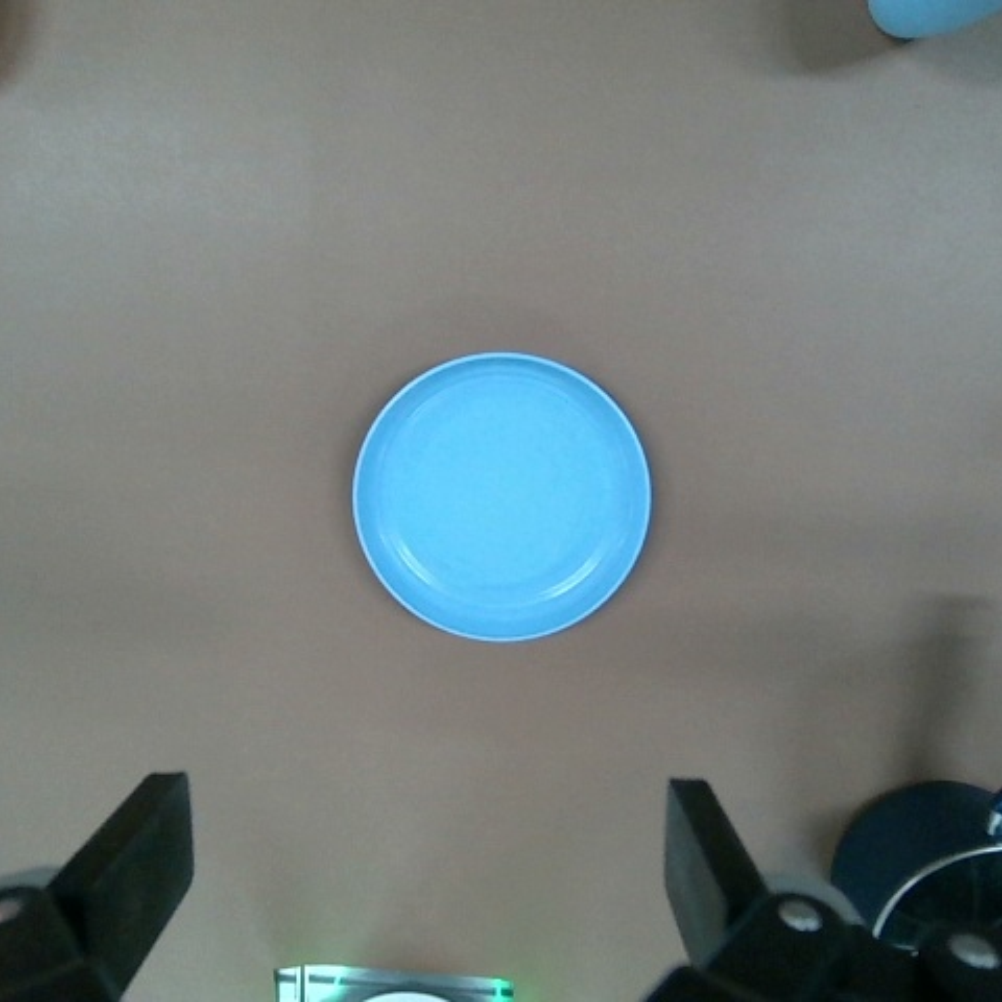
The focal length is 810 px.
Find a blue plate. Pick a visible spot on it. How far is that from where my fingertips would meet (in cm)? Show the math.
Where the fingertips would meet: pixel (436, 798), depth ≈ 16.4 cm
Blue plate: pixel (504, 499), depth ≈ 56.3 cm
Ahead = object depth - fingertip depth = 56.3 - 16.4 = 39.9 cm
Right of the fingertips ≈ 2.1 cm
Down from the fingertips ≈ -6.3 cm
Straight-line distance = √(ahead² + right² + down²) = √(39.9² + 2.1² + (-6.3)²) = 40.4 cm
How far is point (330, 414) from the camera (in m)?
0.557
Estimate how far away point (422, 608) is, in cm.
57.5
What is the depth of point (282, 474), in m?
0.568
